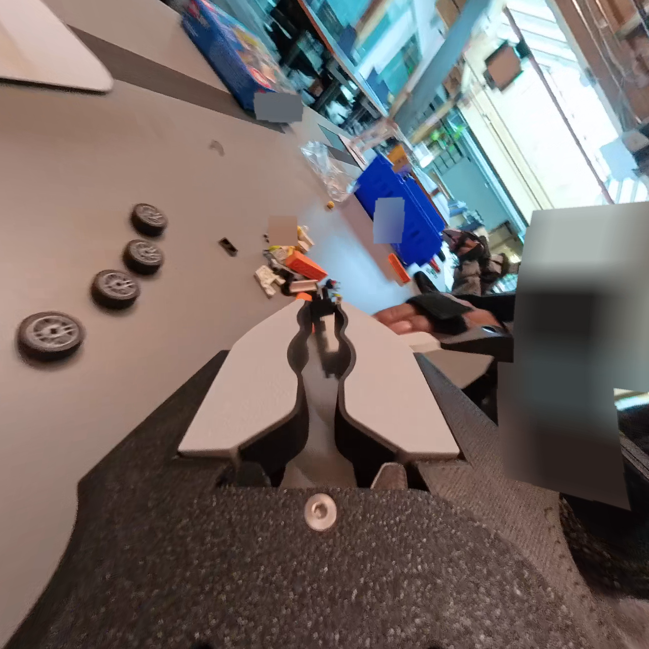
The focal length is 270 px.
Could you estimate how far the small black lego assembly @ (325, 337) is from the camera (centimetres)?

13.1

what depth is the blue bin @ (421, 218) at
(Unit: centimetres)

67.0

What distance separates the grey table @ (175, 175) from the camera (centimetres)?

23.4

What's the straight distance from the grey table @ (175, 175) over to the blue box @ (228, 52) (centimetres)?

29.2

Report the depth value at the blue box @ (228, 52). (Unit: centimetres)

38.1

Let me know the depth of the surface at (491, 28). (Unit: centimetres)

461.8

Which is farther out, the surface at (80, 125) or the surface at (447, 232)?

surface at (447, 232)

